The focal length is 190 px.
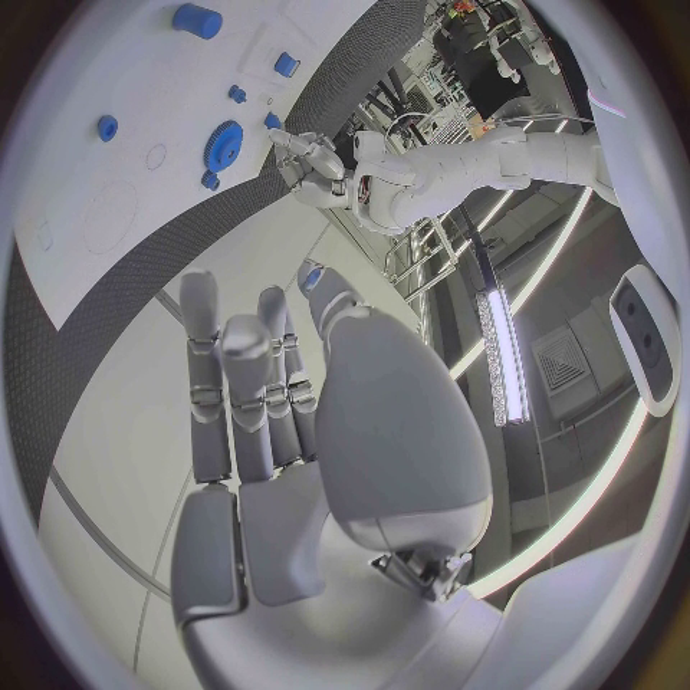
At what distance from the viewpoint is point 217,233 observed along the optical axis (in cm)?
39.7

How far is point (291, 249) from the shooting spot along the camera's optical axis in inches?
52.99

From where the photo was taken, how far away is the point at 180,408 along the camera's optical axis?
3.276 feet

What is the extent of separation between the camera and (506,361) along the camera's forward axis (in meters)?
0.495

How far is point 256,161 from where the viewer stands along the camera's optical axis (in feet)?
0.996

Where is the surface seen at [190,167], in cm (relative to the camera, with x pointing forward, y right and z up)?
(16.5, -18.7, 18.0)

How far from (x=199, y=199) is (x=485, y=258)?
87.3cm

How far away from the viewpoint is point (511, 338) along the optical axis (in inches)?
19.49

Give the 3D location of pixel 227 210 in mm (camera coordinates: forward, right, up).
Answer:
(365, -251, 246)

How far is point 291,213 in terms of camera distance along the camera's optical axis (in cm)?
128.5

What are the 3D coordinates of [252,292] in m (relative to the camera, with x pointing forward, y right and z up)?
(1.236, -0.580, 0.285)

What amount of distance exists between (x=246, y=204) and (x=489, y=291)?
81.5 centimetres

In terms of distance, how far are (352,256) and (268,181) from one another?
1.162 metres

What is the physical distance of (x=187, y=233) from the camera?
0.275 meters

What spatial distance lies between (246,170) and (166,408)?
4.067ft

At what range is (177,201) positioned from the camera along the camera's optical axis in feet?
0.622

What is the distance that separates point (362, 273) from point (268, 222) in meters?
0.829

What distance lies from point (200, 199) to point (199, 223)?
0.067 meters
